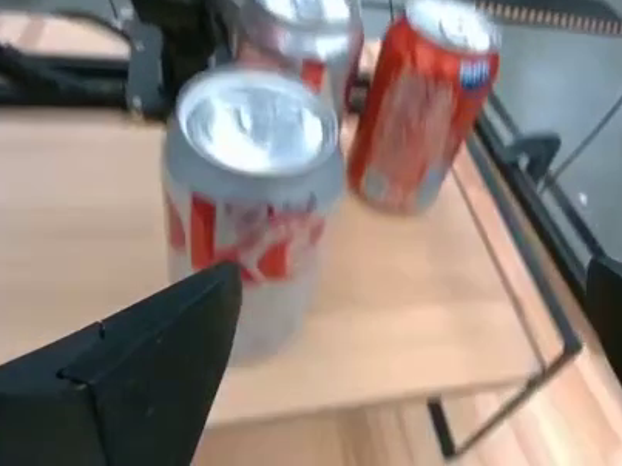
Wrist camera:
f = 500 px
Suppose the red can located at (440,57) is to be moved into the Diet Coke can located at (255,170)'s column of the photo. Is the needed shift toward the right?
no
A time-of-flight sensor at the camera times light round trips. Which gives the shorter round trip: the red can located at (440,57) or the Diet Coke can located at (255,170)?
the Diet Coke can
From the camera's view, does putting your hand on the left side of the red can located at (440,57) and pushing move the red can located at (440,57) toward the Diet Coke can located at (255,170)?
no
